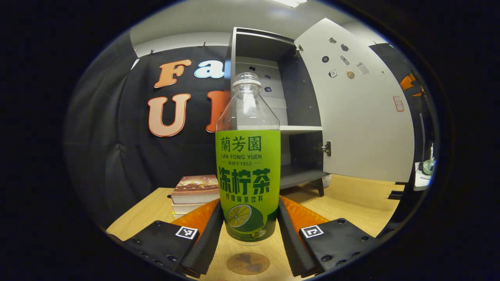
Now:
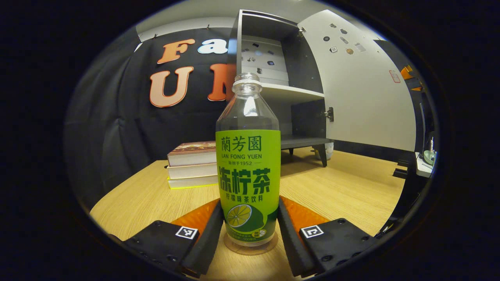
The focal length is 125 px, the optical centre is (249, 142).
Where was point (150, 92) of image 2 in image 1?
[148, 120]
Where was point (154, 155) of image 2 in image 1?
[157, 183]
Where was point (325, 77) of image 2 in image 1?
[323, 107]
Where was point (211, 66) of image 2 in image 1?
[208, 94]
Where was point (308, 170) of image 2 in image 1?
[306, 201]
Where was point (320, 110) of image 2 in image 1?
[317, 144]
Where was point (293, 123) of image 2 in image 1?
[291, 153]
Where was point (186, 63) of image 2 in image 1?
[183, 88]
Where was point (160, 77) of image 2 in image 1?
[158, 103]
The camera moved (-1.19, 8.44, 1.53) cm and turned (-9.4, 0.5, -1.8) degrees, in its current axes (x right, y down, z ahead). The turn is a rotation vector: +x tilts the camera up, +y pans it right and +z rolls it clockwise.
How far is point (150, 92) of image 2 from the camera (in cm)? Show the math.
In image 1: (148, 120)
Lens distortion: too large to triangulate
Estimated depth ≈ 58.8 cm
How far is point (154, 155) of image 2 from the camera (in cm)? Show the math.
In image 1: (157, 183)
Lens distortion: too large to triangulate
Estimated depth ≈ 69.1 cm
